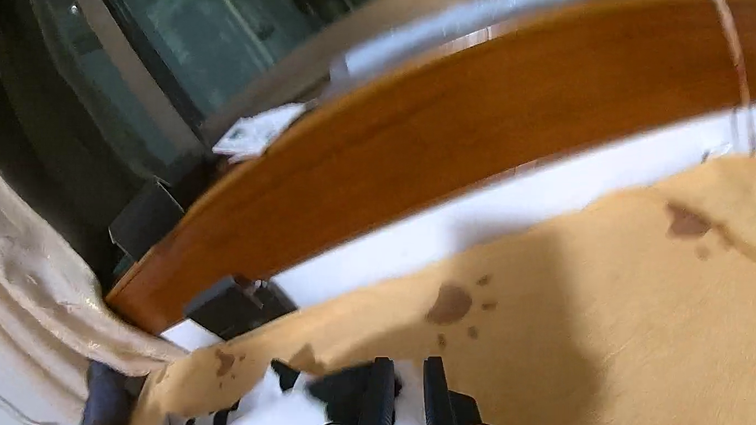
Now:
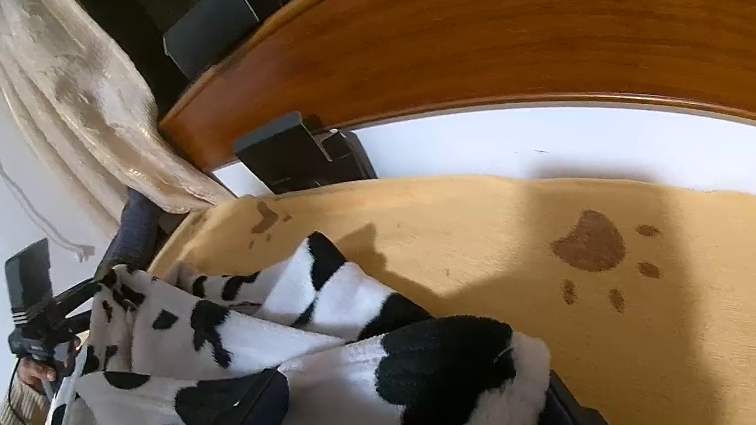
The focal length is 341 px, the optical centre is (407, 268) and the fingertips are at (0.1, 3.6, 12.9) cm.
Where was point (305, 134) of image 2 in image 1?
[238, 291]
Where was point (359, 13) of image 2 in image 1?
[256, 195]
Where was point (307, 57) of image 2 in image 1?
[226, 233]
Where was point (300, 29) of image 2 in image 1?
[215, 214]
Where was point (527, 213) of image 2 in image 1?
[406, 300]
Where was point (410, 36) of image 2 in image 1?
[294, 206]
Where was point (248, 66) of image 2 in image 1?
[180, 245]
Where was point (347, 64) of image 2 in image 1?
[256, 234]
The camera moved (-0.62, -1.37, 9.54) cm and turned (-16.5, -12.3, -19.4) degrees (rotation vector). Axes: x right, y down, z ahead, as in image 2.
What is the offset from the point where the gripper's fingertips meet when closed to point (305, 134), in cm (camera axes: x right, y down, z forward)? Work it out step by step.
Same point in image 1: (238, 291)
Lens distortion: too large to triangulate
Estimated depth ≈ 25.1 cm
Right of the camera ≈ -8.2 cm
Down from the camera ≈ -10.8 cm
From the fingertips = (right, down, depth) - fingertips = (-8.2, -10.8, 25.1) - (0.1, 3.6, 12.9) = (-8.3, -14.4, 12.2) cm
If I closed now, would that point be between the fingertips? no
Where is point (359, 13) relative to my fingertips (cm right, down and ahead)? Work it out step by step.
Same point in image 1: (256, 195)
Lens distortion: too large to triangulate
Estimated depth ≈ 16.0 cm
Right of the camera ≈ -2.9 cm
Down from the camera ≈ -15.2 cm
From the fingertips = (right, down, depth) - fingertips = (-2.9, -15.2, 16.0) - (0.1, 3.6, 12.9) = (-3.0, -18.8, 3.1) cm
If I closed now, would that point be between the fingertips? no
